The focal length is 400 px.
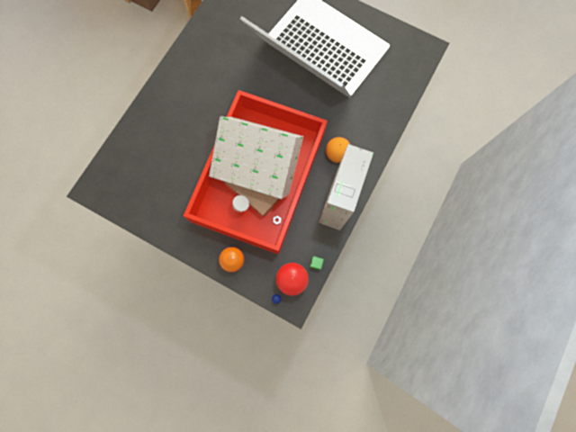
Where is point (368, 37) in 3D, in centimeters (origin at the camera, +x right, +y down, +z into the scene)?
(24.6, -54.5, 121.8)

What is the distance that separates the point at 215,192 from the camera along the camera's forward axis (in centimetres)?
111.4

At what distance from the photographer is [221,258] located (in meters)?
1.02

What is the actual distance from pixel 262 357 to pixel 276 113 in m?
1.01

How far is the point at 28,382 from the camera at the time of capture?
63.26 inches

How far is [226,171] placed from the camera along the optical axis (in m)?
1.04

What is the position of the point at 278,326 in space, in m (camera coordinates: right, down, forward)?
(-0.039, 0.460, 1.667)

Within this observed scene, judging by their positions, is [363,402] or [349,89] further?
[363,402]

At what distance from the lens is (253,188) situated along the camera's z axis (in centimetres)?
103.0

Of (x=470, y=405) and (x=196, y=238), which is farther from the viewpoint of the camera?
(x=196, y=238)

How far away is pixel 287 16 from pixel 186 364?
4.429 feet

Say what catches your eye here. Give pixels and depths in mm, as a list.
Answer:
- laptop (326, 44): 1210 mm
- box (255, 157): 1011 mm

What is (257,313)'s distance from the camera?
1.68 m

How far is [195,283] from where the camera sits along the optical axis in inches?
66.95

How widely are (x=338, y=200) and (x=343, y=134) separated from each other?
341 mm

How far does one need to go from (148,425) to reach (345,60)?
1529mm

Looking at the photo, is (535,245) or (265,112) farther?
(265,112)

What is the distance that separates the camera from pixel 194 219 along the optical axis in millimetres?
1023
